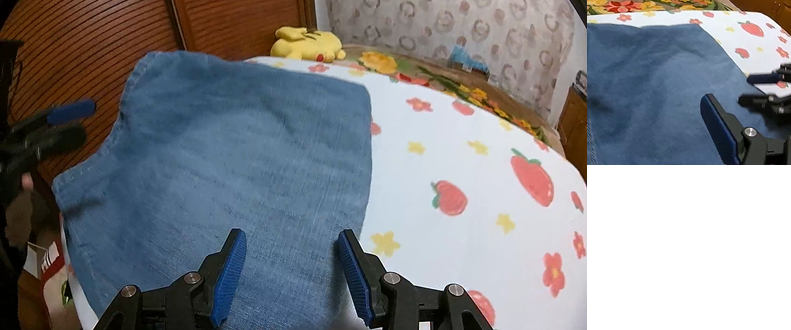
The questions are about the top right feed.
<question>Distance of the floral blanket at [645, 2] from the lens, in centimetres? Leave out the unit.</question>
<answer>98.6</answer>
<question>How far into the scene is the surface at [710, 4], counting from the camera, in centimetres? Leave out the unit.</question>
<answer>121.2</answer>
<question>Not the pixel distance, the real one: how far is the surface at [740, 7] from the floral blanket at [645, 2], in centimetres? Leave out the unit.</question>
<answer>123.4</answer>
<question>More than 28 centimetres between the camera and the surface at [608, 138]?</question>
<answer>No.</answer>
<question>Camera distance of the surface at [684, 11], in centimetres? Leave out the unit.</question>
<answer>41.9</answer>
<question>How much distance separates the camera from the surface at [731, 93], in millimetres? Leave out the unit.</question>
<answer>220</answer>
